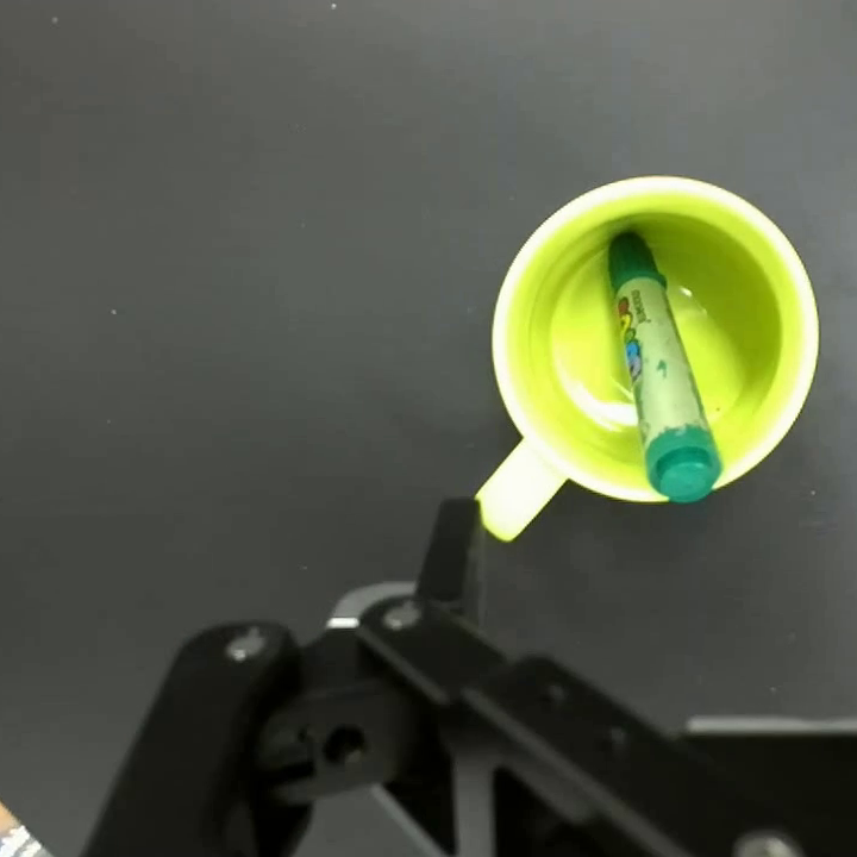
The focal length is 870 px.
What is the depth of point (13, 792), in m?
0.374
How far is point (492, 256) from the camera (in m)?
0.329
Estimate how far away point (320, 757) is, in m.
0.113
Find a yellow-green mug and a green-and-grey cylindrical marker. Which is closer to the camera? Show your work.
Yellow-green mug: at (568, 307), depth ≈ 31.8 cm
Green-and-grey cylindrical marker: at (679, 448), depth ≈ 21.8 cm
Comparison: 21.8 < 31.8
Answer: green-and-grey cylindrical marker
